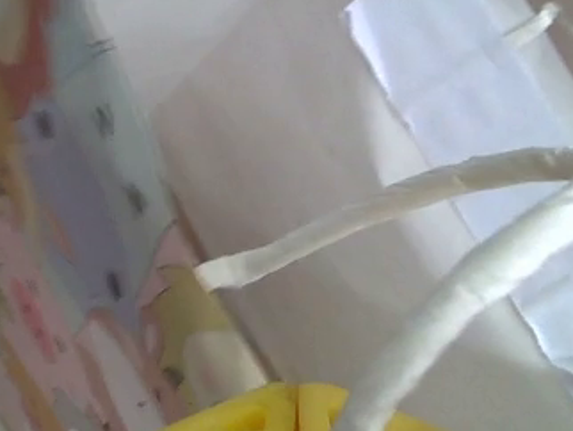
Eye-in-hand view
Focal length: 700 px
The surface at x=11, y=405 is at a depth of 12.0 inches.
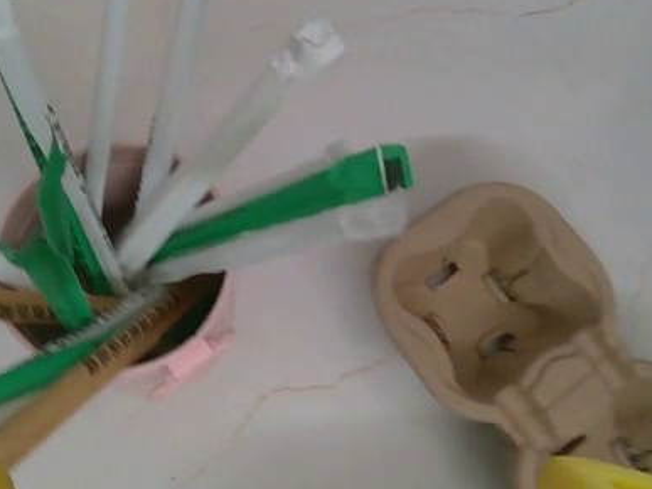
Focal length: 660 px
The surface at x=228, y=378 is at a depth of 13.9 inches.
